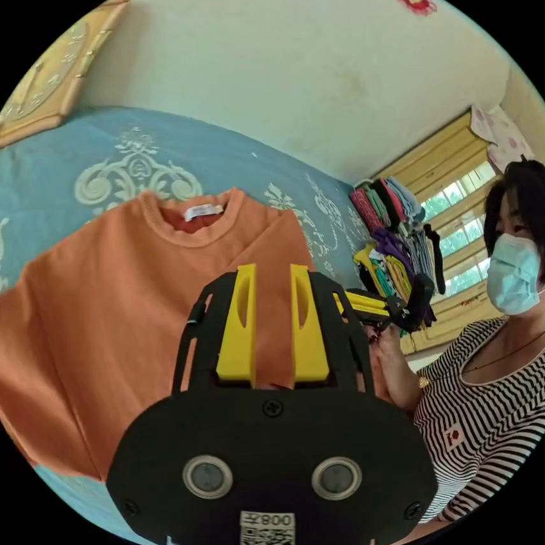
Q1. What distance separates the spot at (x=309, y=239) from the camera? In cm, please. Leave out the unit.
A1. 51.6

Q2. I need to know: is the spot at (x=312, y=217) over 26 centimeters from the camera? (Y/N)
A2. Y

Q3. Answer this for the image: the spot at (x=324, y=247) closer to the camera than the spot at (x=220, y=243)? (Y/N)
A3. N

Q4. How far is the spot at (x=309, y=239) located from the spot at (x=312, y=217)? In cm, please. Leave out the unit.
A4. 13.5

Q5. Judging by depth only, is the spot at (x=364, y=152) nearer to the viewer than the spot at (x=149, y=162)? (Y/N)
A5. N

